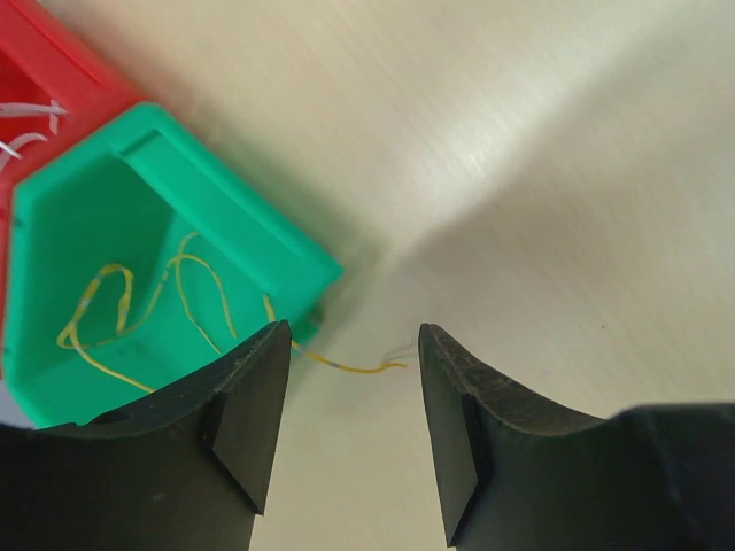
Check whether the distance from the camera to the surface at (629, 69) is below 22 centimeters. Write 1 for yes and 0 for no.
1
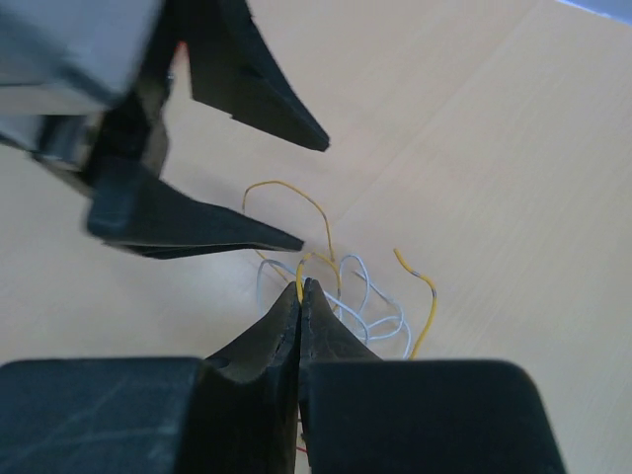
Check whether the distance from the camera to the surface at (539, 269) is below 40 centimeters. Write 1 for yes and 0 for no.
1
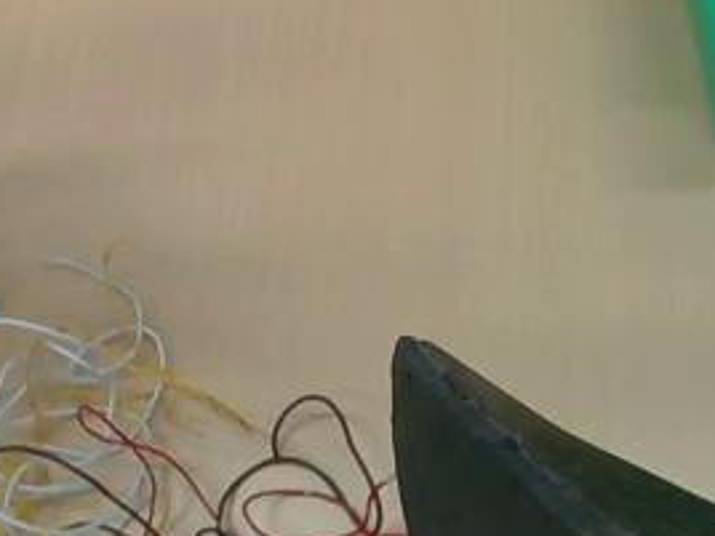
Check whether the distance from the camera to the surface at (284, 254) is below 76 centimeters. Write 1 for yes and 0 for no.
1
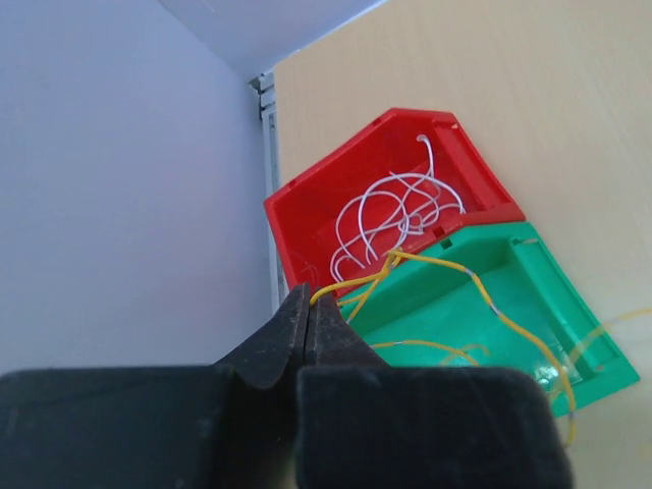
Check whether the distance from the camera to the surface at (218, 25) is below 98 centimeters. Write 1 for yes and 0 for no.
1
